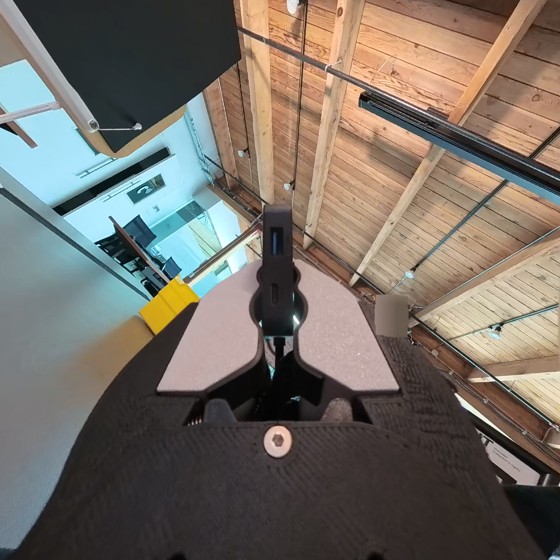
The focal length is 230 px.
What is the true 3D distance from the point at column 450, row 73 to the point at column 267, row 129 (metres)? Return JSON.
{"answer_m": 2.54}
What is the true 3D distance from the point at column 530, row 165 to the point at column 292, row 406 (metres)? Return JSON.
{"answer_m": 2.40}
What is the true 3D distance from the point at column 252, row 71 to the point at column 259, row 43 (metres)? Return JSON.
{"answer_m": 0.28}
Find the depth of the point at column 267, row 129. (in metres) Return JSON.
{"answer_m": 3.75}
Is the point at column 252, row 71 less than 1.4 m from the camera? Return JSON.
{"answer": false}
The point at column 222, row 344 closer than 0.047 m to the lens? Return JSON.
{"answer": false}
Could you estimate how far the point at column 450, row 73 is from the camera (metres)? Return JSON.
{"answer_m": 1.92}
From the camera, how far is the point at column 259, row 43 (metres)? Return JSON.
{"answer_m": 2.80}
